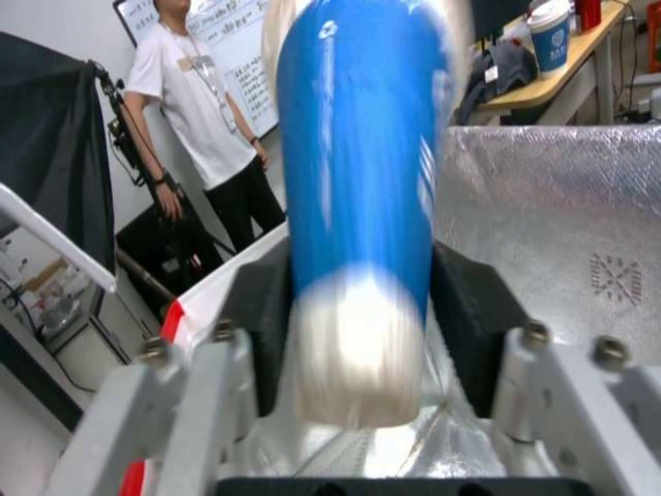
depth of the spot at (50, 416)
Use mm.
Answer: 1051 millimetres.
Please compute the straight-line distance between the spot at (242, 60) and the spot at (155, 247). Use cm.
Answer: 111.7 centimetres.
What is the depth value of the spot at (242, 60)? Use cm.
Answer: 213.7 centimetres.
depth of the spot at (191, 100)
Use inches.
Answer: 68.3 inches.
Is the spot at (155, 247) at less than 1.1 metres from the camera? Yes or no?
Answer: No.
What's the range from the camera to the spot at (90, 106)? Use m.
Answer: 1.014 metres.
